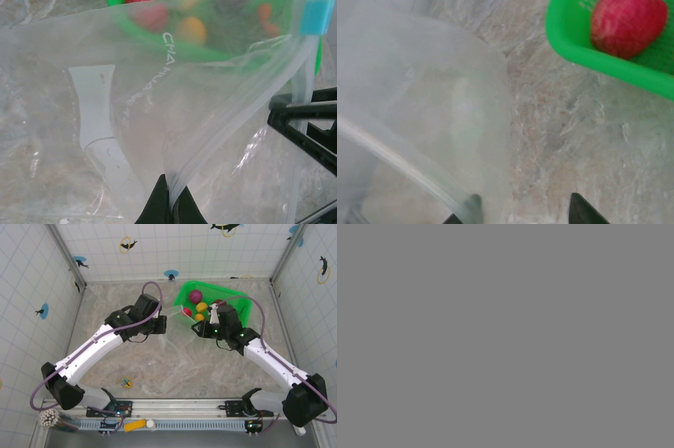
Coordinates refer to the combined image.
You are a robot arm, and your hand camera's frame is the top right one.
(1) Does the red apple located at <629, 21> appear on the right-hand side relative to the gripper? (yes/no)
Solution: Yes.
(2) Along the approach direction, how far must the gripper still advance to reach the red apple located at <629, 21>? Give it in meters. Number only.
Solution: 0.174
